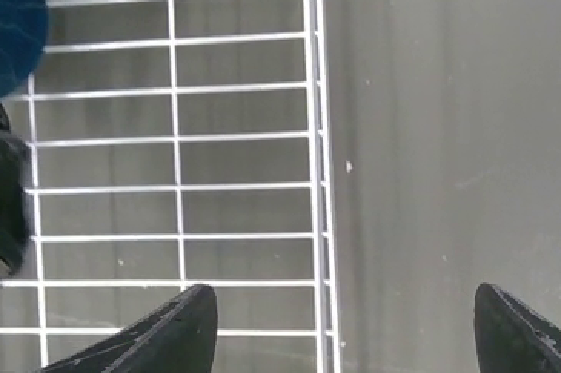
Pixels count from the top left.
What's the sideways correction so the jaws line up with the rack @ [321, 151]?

left: 2 centimeters

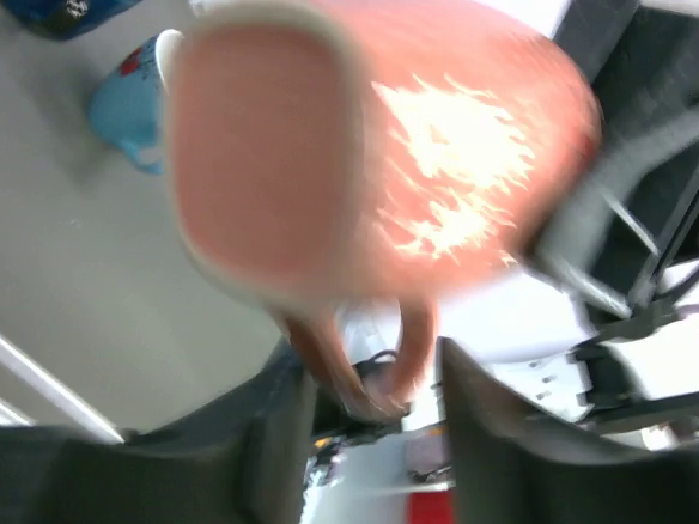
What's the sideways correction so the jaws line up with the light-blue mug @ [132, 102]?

left: 20 centimeters

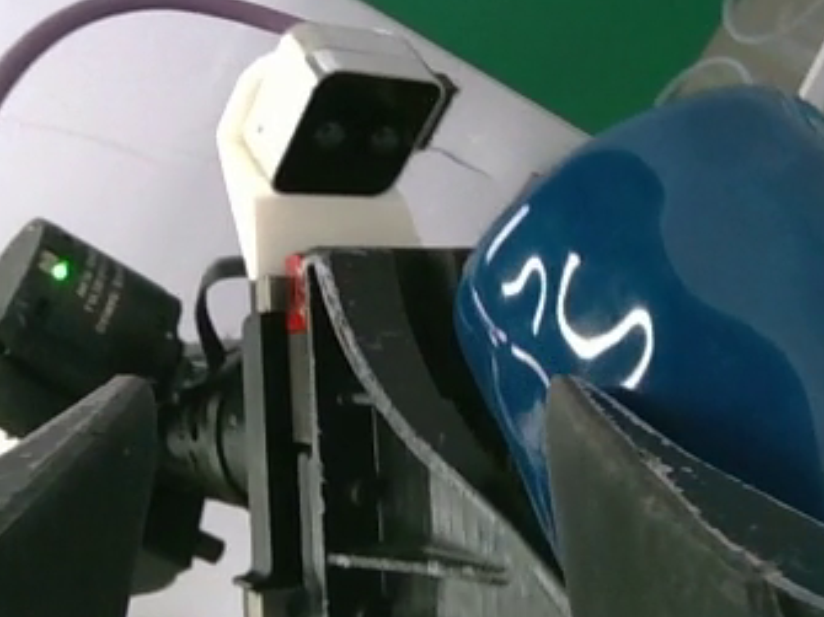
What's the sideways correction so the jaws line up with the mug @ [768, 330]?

right: 6 centimeters

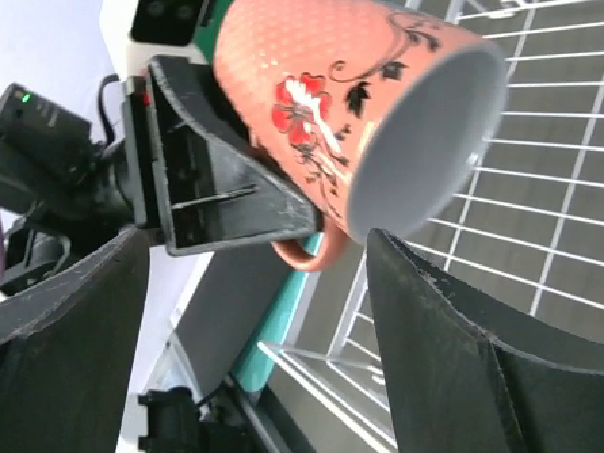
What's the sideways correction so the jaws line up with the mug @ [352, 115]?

right: 3 centimeters

